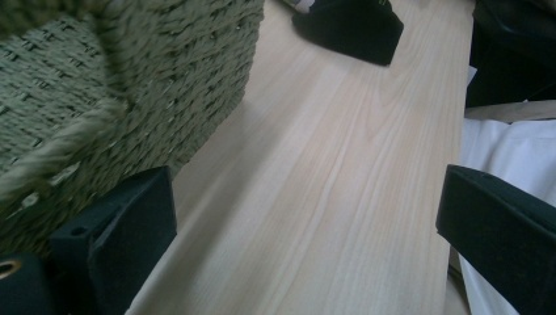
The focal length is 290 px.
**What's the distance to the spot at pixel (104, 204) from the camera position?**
6.8 cm, roughly.

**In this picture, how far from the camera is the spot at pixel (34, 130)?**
It's 13.7 cm away.

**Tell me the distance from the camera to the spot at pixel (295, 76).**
Roughly 21.7 cm from the viewpoint.

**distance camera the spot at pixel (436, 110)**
24.3 cm, roughly.

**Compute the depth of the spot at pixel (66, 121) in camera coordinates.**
14.3 cm from the camera.

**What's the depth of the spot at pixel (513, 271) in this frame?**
7.0 cm.

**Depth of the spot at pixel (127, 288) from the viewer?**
I'd estimate 6.8 cm.

